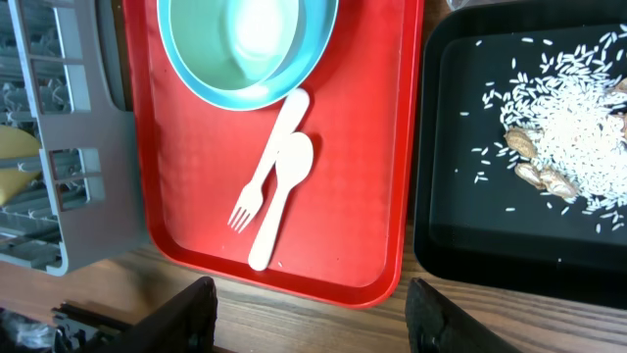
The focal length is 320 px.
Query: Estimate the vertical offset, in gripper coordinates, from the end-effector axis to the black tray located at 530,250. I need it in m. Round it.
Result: 0.08 down
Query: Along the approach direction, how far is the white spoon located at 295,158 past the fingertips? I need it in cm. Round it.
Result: 20
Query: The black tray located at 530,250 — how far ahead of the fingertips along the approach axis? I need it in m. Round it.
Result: 0.13
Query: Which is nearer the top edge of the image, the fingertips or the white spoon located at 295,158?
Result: the white spoon located at 295,158
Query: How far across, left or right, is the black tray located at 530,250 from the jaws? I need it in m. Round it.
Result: 0.17 to the right
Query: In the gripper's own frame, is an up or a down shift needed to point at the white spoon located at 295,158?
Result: down
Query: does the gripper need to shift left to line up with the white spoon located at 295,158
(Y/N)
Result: Y
